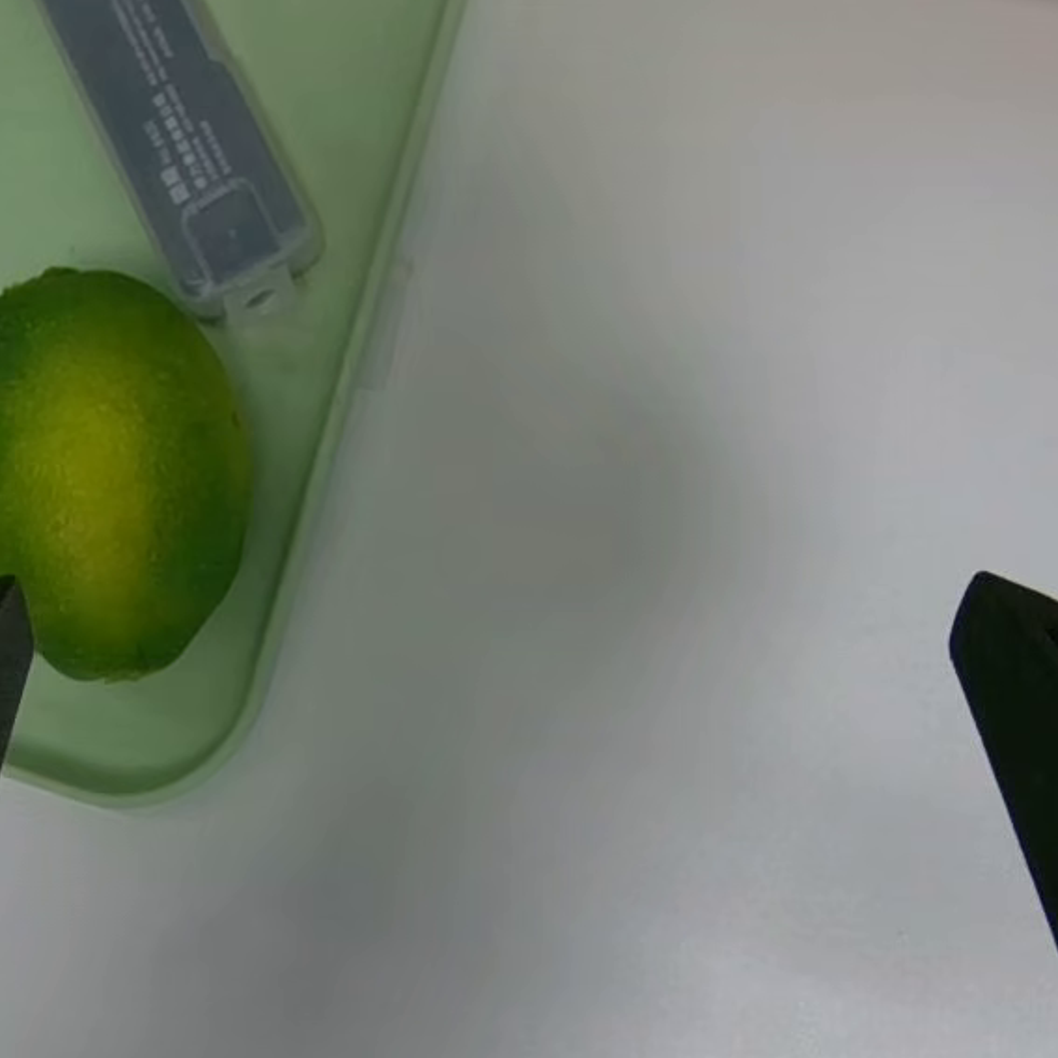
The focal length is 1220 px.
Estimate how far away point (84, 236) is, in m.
0.295
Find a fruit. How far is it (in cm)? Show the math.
Location: (86, 441)
Edges: (89, 271), (89, 678)
Span in the image = 678 - 271 = 407 px
Physical span ≈ 8.2 cm
Depth = focal length * physical span / span in the image = 1220 * 8.2 / 407 = 24.6 cm
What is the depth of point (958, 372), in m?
0.260
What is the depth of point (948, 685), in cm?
25.7
